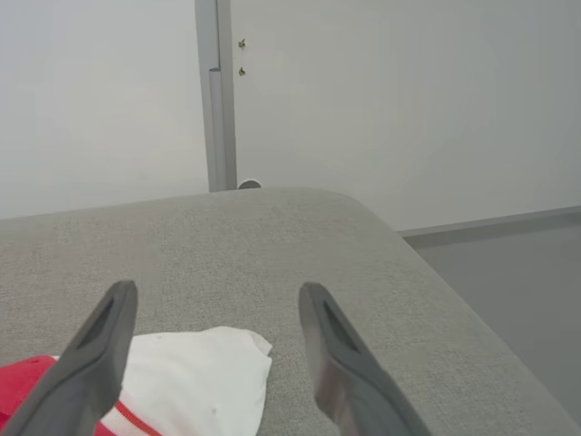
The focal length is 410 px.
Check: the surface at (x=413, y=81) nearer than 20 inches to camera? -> No.
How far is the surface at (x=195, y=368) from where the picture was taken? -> 8.8 inches.
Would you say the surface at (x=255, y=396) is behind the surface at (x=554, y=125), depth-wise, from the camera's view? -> No.
